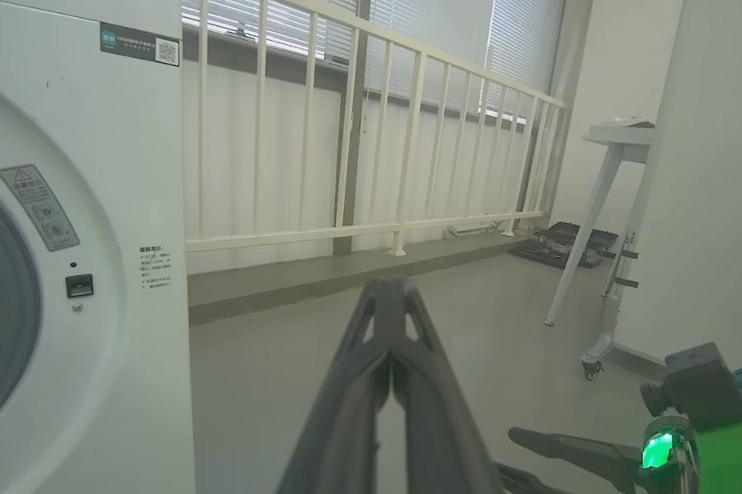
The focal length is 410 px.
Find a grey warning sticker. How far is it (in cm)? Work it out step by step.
Position in the image: (37, 208)
Edge pixels: (14, 166), (68, 247)
Size in the image = sqrt((68 - 14)^2 + (247 - 166)^2) = 97 px
Real size ≈ 7.9 cm
Distance from the camera = focal length * real size / size in the image = 410 * 7.9 / 97 = 33.4 cm
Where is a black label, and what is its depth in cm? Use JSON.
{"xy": [138, 43], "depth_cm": 35.1}
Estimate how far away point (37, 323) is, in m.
0.356
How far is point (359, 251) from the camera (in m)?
1.861
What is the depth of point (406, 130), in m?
1.676
